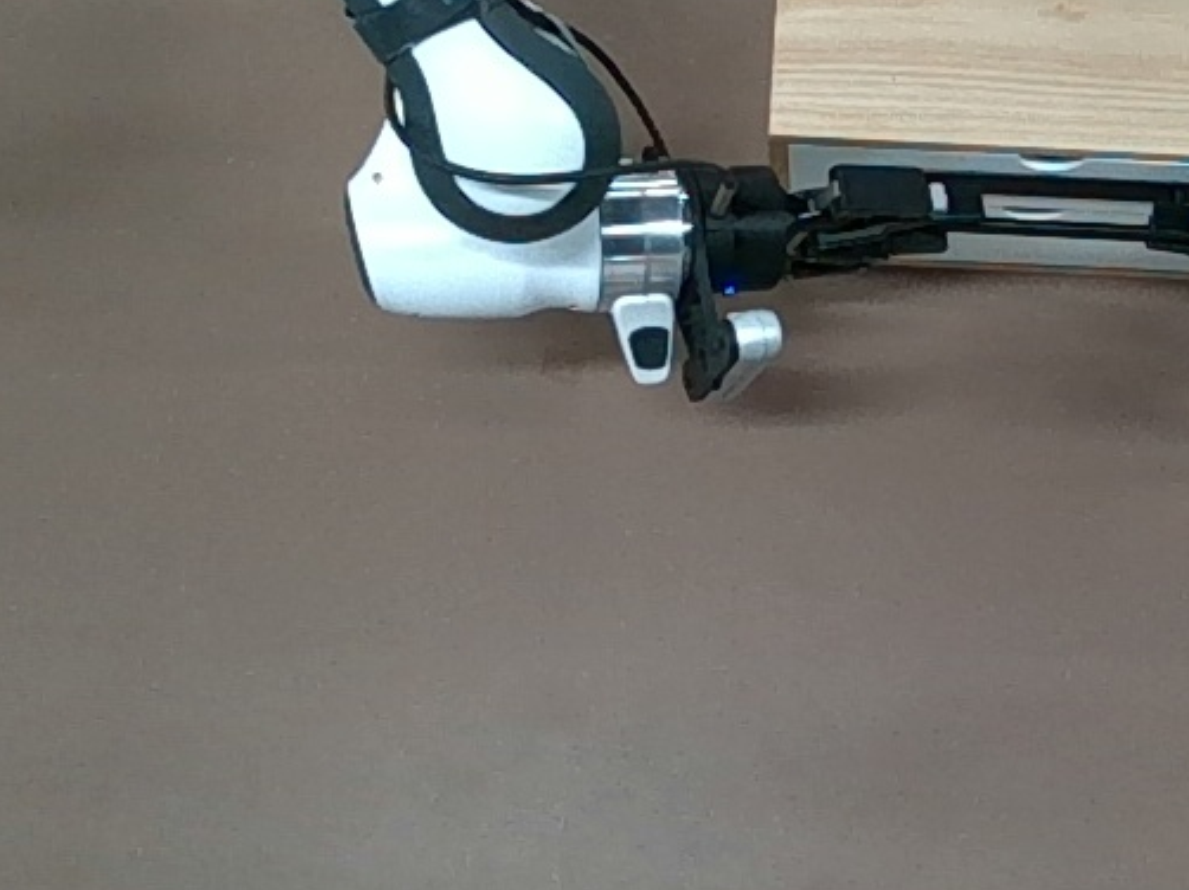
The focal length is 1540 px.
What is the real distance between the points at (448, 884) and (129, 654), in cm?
26.9
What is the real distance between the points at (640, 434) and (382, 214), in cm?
32.4
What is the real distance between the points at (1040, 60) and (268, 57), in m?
0.608
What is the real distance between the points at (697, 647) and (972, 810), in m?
0.211
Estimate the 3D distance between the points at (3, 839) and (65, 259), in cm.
40.7
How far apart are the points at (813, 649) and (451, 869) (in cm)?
27.4
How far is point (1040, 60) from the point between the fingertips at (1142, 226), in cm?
12.3
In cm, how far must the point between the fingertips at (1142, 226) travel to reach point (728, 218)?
27.2
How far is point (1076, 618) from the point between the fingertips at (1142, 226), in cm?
27.5
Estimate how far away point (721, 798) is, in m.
1.012
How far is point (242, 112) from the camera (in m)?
1.176
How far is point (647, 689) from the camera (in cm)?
103.5
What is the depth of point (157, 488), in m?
1.082
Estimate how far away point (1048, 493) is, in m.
1.080
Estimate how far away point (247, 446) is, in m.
1.092
